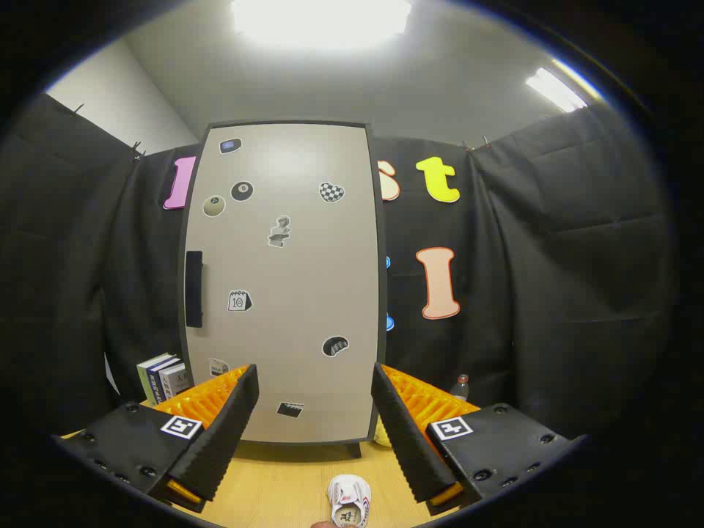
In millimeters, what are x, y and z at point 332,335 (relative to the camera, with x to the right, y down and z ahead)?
(-31, 139, 390)

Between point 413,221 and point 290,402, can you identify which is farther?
point 413,221

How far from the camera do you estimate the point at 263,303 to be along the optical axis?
1.226 ft

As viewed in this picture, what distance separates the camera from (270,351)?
1.197 feet

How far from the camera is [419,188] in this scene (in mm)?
967

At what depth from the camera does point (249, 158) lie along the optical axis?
0.397m

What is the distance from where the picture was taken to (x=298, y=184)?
0.409 m

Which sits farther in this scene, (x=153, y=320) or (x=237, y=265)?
(x=153, y=320)

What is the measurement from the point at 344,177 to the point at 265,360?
16.00 inches

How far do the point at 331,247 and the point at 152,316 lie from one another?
2.772ft

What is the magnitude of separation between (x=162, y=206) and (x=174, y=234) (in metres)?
0.182

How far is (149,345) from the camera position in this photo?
2.170 feet

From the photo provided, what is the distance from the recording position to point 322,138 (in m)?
0.431

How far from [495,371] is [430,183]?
963 millimetres

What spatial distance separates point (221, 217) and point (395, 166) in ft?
2.750

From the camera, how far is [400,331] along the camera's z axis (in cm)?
89.0

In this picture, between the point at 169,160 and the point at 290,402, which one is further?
the point at 169,160

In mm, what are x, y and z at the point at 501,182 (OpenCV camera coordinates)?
(692, -423, 884)

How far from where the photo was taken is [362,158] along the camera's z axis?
17.32 inches

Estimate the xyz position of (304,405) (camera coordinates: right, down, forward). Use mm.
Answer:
(-78, 296, 362)

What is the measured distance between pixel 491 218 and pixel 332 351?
0.933 meters
